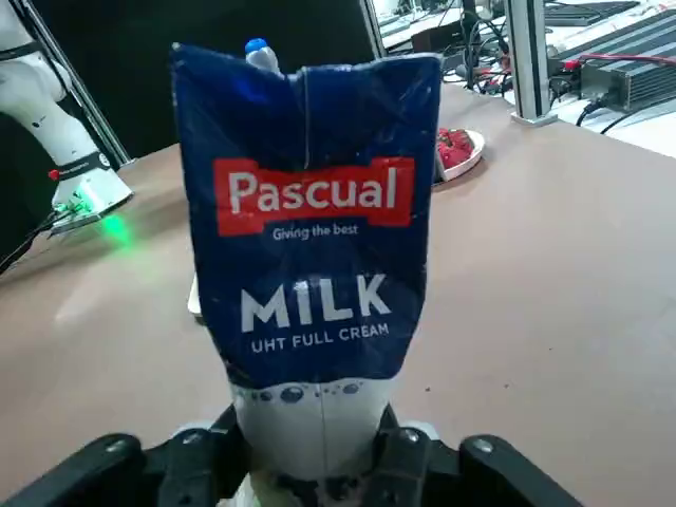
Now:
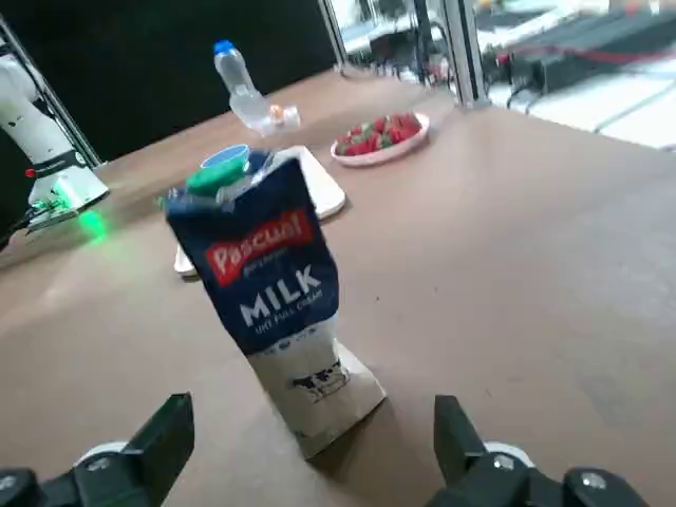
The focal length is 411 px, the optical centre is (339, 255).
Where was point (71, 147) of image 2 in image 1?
[95, 148]
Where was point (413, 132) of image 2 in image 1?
[465, 153]
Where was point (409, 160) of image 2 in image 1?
[461, 187]
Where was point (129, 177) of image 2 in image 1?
[154, 180]
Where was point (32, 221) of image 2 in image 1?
[55, 224]
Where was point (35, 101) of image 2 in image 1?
[59, 101]
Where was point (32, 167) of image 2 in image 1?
[55, 168]
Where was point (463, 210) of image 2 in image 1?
[535, 266]
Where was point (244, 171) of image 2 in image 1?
moved
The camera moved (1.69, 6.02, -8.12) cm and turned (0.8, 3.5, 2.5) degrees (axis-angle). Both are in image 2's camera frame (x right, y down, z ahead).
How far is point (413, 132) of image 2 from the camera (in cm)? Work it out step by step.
Match in image 1: (465, 153)
Lens distortion: small
With the camera's turn undone = (465, 153) rotated by (-0.8, -3.5, -2.5) degrees = (433, 156)
Disparity in y = 156 − 132 = 24 px
Pixels from centre = 156 − 255 = -99 px
Depth = (focal length × move down − pixels from centre × move ahead) / disparity = (411 × 6.02 − (-99) × (-8.12)) / 24 = (2474.22 − 803.88) / 24 = 1670.34 / 24 = 69.6 cm
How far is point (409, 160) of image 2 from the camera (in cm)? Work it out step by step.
Match in image 1: (461, 187)
Lens distortion: small
With the camera's turn undone = (461, 187) rotated by (-0.8, -3.5, -2.5) degrees = (431, 189)
Disparity in y = 189 − 160 = 29 px
Pixels from centre = 189 − 255 = -66 px
Depth = (focal length × move down − pixels from centre × move ahead) / disparity = (411 × 6.02 − (-66) × (-8.12)) / 29 = (2474.22 − 535.92) / 29 = 1938.3 / 29 = 66.8 cm
